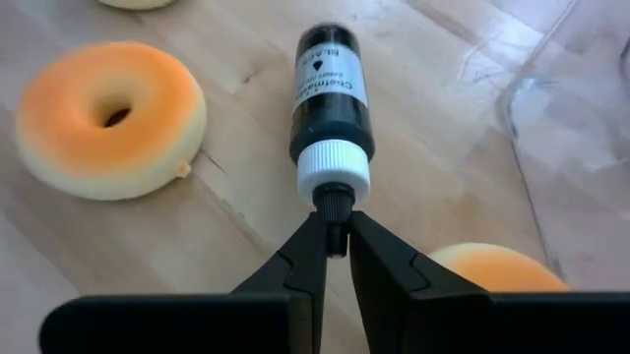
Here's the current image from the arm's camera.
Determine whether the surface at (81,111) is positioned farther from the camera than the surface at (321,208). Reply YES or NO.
YES
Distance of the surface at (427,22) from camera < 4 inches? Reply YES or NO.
NO
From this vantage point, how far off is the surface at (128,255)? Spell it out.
six inches
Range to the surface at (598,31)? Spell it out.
eight inches
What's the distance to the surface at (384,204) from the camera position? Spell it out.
seven inches
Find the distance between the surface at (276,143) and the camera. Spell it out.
seven inches
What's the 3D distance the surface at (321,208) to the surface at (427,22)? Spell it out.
seven inches
